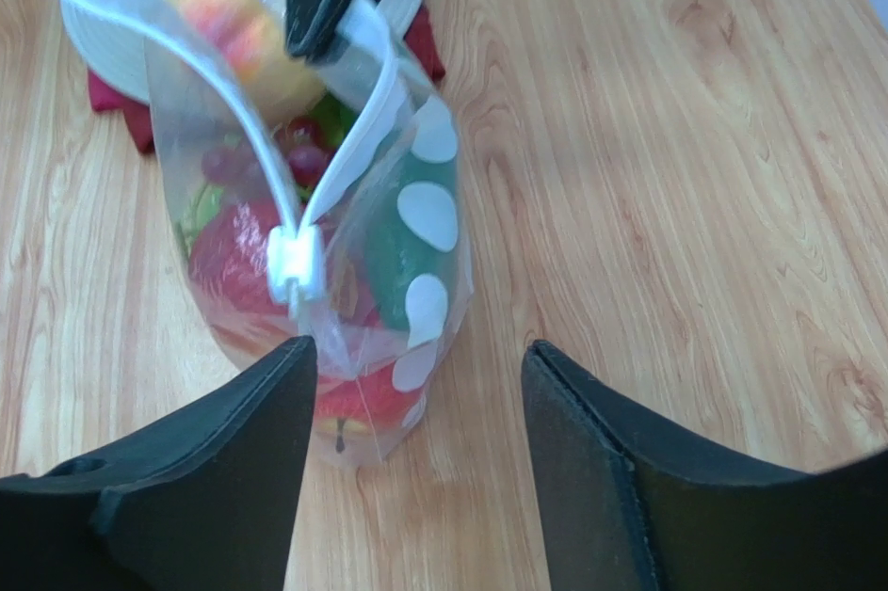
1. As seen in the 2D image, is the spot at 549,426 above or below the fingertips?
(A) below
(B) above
(A) below
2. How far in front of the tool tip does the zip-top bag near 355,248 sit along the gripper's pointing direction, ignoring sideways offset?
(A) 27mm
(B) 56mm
(B) 56mm
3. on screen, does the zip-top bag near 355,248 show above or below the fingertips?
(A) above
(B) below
(A) above
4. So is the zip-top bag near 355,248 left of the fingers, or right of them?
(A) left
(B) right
(A) left
